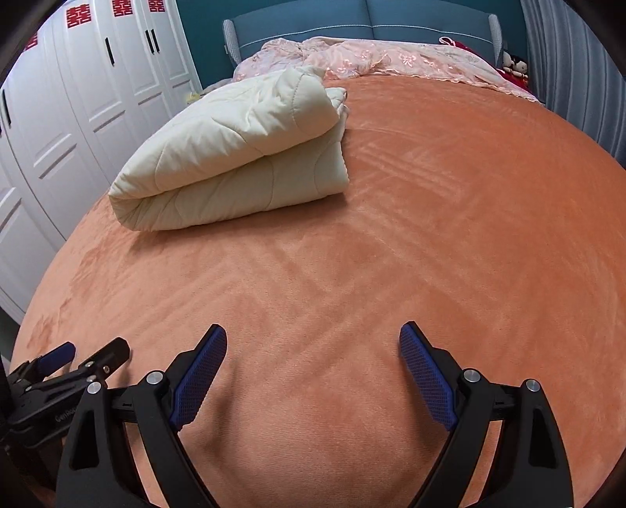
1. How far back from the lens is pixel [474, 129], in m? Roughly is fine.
roughly 0.31 m
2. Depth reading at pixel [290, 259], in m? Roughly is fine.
roughly 0.18 m
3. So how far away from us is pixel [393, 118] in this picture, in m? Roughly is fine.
roughly 0.36 m
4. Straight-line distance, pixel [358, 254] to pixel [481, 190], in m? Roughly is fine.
roughly 0.15 m
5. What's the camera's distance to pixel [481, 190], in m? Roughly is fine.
roughly 0.19 m
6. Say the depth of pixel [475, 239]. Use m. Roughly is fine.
roughly 0.16 m
